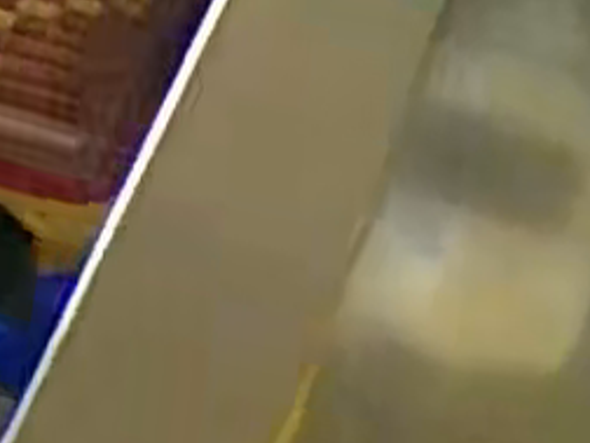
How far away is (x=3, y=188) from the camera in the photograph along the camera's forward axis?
4.397ft

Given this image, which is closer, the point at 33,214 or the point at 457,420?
the point at 457,420

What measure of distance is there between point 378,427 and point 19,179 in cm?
40.3

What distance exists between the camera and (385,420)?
1.081 m

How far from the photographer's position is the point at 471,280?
1.035 meters

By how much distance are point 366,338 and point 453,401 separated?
6.7 cm

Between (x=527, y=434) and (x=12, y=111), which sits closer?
(x=527, y=434)

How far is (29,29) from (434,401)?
0.455 m

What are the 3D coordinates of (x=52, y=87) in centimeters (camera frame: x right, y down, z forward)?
(-18.4, -10.2, 127.9)

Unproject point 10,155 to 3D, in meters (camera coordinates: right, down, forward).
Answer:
(-0.222, -0.051, 1.307)

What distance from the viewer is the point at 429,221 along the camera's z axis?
41.22 inches

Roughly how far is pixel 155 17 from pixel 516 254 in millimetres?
388

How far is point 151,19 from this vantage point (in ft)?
4.224

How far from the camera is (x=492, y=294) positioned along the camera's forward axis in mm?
1035

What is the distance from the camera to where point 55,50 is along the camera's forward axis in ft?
4.236

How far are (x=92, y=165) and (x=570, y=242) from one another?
40.3cm

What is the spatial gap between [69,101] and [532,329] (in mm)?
424

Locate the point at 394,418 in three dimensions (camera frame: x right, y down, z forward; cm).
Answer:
(6.1, 12.3, 107.8)

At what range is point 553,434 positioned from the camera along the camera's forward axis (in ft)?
3.421

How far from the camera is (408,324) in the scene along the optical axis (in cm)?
106.0
